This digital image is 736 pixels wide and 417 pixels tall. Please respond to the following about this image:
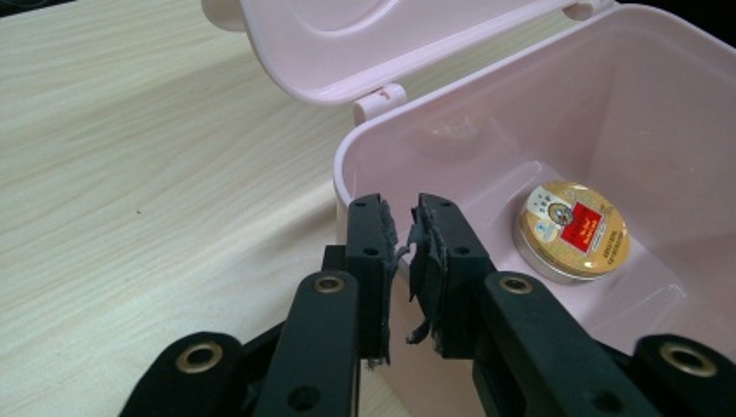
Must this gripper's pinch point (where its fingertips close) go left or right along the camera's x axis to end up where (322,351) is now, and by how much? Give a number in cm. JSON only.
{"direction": "left", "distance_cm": 1.6}

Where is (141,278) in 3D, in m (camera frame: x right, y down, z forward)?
(-0.134, 0.042, 0.222)

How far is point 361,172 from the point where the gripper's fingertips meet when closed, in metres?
0.034

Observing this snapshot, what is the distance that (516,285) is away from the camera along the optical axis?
7.3 cm

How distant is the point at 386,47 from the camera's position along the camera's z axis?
0.152 metres

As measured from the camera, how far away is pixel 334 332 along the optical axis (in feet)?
0.196

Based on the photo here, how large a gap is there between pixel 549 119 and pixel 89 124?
332 mm

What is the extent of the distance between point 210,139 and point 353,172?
0.646ft

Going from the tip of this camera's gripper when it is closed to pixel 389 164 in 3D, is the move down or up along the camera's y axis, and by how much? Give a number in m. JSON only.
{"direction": "up", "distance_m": 0.026}

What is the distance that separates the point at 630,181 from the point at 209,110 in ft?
1.031

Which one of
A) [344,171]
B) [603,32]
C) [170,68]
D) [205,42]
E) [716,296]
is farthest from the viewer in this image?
[205,42]

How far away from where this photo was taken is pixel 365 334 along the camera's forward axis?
79 millimetres

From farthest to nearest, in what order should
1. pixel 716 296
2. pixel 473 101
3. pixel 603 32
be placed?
1. pixel 716 296
2. pixel 603 32
3. pixel 473 101

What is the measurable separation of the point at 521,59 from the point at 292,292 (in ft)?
0.575

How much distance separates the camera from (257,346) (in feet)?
0.217

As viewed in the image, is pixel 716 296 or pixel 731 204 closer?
pixel 731 204

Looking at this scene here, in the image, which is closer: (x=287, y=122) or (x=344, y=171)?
(x=344, y=171)

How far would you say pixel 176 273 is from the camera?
226 mm

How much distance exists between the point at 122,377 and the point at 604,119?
32.4 cm

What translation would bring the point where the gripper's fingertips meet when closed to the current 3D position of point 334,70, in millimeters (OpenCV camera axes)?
(-22, -59, 28)

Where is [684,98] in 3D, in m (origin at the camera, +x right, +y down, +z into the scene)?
(0.177, -0.062, 0.209)

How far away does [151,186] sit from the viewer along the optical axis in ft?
0.839

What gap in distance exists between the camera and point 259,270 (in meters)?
0.233

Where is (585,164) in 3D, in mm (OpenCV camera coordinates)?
(159, -33, 274)

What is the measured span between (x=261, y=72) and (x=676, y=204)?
12.83 inches

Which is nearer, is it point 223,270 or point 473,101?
point 473,101

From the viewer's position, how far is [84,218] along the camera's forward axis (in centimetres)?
23.8
